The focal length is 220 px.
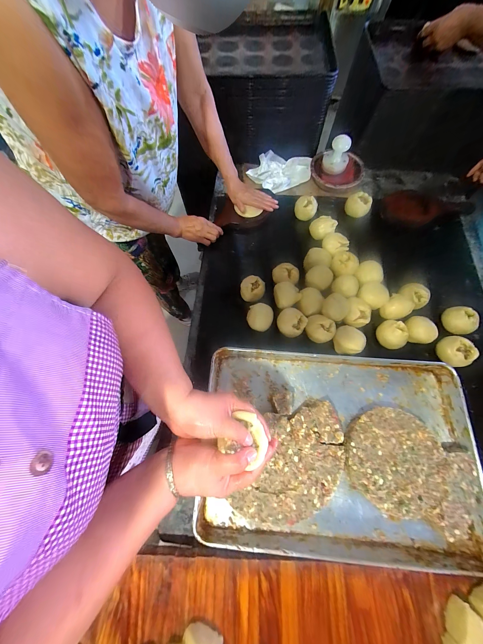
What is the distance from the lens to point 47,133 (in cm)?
32.6

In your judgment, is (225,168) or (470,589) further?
(225,168)

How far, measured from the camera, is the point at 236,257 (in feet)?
2.369

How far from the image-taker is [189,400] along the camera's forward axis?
304 mm

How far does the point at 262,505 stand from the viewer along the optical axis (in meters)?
0.443

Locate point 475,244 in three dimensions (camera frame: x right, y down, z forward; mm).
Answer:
(805, -266, 747)

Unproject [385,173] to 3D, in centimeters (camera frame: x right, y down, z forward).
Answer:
(55.3, -57.1, 83.7)

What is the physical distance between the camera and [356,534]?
0.471m

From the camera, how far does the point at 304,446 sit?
48.1 cm

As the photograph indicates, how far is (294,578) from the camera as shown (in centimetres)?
41.9

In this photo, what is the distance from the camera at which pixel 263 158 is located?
79.7cm

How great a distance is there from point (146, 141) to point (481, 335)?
0.976 meters

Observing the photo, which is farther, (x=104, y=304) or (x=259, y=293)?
(x=259, y=293)

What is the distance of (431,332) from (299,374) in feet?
1.175

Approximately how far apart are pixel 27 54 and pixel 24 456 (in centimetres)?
42.1

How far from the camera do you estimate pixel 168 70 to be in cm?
45.5

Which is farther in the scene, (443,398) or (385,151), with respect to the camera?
(385,151)

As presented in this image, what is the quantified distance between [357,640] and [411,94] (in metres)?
1.298

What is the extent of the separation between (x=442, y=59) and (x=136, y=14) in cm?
101.5

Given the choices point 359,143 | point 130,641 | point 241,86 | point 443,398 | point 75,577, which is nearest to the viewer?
point 75,577

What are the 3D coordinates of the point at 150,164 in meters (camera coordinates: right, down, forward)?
(-0.200, -0.345, 0.477)

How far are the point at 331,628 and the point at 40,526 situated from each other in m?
0.569

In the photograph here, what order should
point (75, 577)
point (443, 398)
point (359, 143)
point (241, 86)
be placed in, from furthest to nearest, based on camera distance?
point (359, 143) → point (241, 86) → point (443, 398) → point (75, 577)
